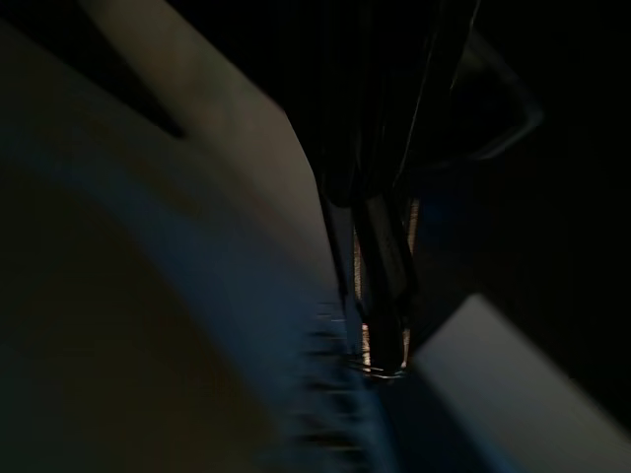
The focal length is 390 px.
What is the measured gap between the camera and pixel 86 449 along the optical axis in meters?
0.096

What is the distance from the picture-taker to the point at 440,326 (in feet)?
2.696

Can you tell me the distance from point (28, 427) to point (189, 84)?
0.861m

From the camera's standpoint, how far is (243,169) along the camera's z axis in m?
0.842

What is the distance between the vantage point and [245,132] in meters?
0.844

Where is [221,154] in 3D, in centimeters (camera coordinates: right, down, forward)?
(-20.4, -18.9, 83.9)

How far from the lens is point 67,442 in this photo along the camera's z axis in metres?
0.094

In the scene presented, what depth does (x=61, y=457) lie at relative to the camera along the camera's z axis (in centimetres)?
9.0

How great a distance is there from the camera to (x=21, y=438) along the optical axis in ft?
0.285

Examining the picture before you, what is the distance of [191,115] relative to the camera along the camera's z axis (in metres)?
0.844

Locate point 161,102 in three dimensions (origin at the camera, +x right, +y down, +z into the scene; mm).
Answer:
(-326, -293, 819)

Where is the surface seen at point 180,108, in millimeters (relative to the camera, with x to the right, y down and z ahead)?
(-291, -287, 838)

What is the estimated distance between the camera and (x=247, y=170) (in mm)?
840
